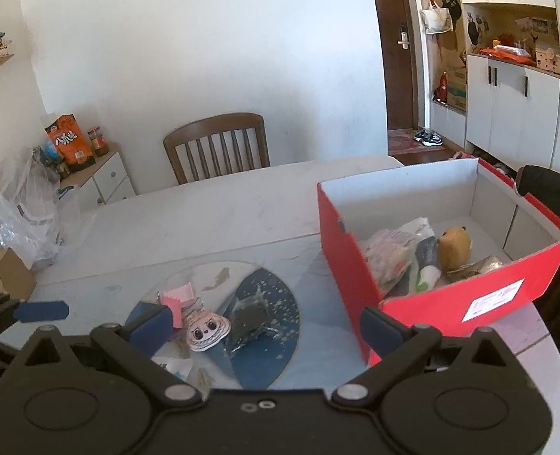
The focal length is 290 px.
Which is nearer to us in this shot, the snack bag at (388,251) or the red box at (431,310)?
The red box.
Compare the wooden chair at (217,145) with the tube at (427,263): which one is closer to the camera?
The tube.
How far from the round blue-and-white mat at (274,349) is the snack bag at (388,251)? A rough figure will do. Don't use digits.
Sixteen centimetres.
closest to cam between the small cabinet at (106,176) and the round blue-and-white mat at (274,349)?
The round blue-and-white mat.
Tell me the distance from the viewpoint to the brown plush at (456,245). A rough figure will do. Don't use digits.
Thirty-two centimetres.
